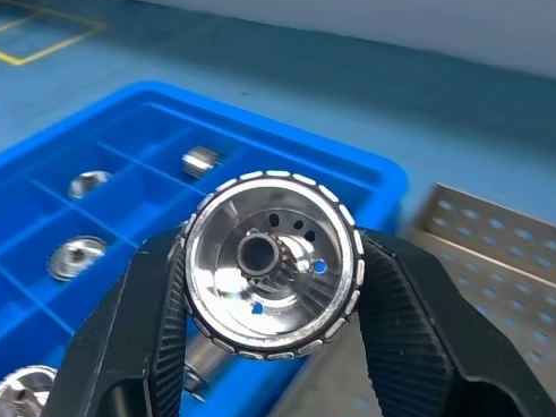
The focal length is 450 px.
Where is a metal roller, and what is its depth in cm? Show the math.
Pixel: (273, 245)
Edge pixels: (269, 171), (278, 359)
Size in pixels = sqrt((278 - 269)^2 + (359 - 171)^2) = 188 px
Actual size ≈ 3.7 cm
Depth = focal length * actual size / size in pixels = 450 * 3.7 / 188 = 8.9 cm
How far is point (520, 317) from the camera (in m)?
0.260
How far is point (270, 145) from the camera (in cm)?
30.4
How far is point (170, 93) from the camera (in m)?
0.343
